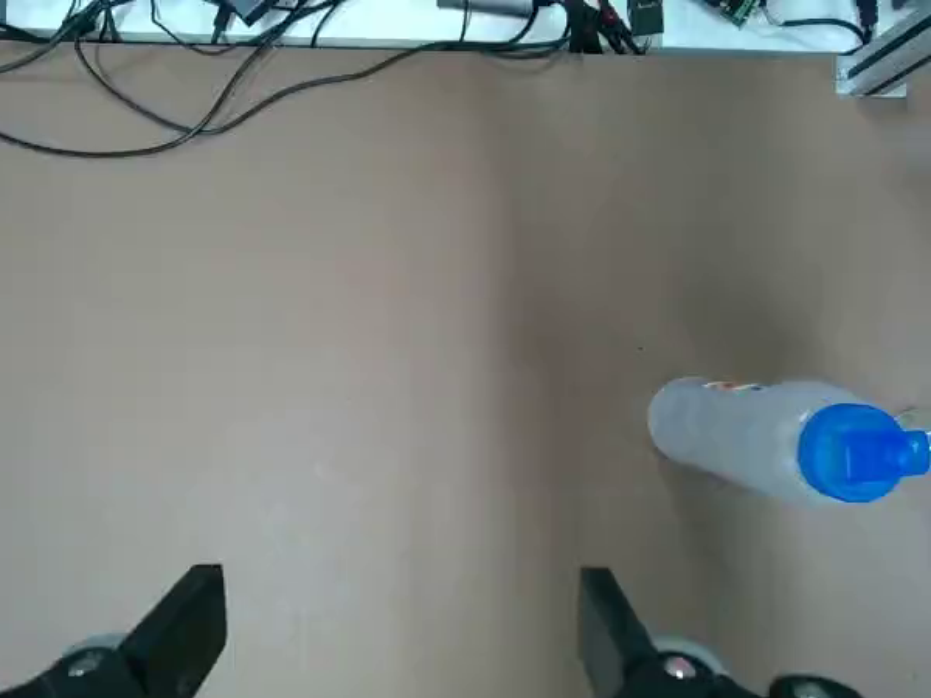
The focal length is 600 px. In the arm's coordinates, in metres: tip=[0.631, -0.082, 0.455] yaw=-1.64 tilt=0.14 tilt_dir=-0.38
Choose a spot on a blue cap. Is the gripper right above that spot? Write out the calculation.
Blue cap: pixel (857, 453)
Spot straight below the gripper: (418, 432)
Offset right in the picture ≈ 0.277 m
Offset up in the picture ≈ 0.004 m
Picture right, in the arm's axes = (cos(yaw), sin(yaw)) = (cos(-1.64), sin(-1.64)) = (-0.069, -0.998)
Picture up, in the arm's axes = (-sin(yaw), cos(yaw)) = (0.998, -0.069)
Move = offset right * picture right + offset up * picture up = 0.277 * (-0.069, -0.998) + 0.004 * (0.998, -0.069) = (-0.015, -0.277) m
Goal = tip + move = (0.631, -0.082) + (-0.015, -0.277) = (0.616, -0.359) m
Distance to move = sqrt((-0.015)^2 + (-0.277)^2) = 0.277 m
Lined up (within 0.02 m)? 0.277 >= 0.02, so no
